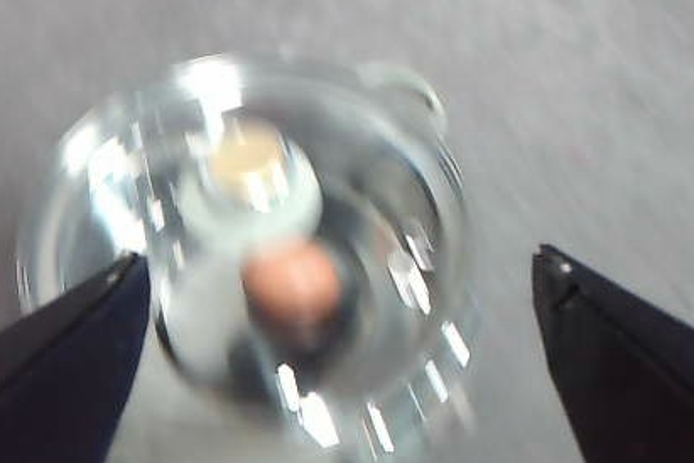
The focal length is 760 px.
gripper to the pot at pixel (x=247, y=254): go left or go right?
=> Left
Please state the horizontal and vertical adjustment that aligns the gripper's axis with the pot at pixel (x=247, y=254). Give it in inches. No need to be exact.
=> Left: 2 in, then down: 5 in
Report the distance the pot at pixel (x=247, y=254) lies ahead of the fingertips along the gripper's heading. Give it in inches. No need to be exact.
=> 8 in
